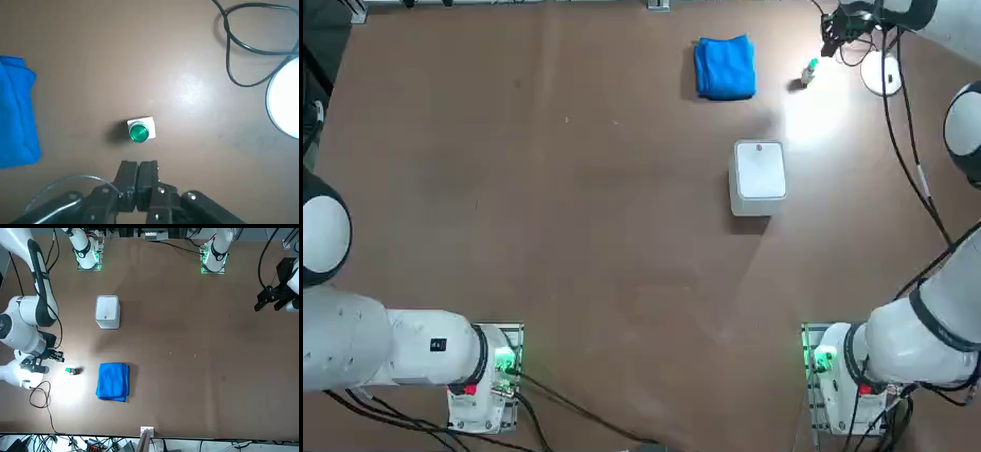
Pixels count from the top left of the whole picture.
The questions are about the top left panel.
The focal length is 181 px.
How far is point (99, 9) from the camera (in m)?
0.29
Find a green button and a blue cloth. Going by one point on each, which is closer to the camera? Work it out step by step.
Green button: pixel (139, 131), depth ≈ 22.4 cm
Blue cloth: pixel (16, 112), depth ≈ 27.8 cm
Compare the depths: 22.4 < 27.8
Answer: green button
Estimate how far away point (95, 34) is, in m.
0.29
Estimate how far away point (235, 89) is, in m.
0.30
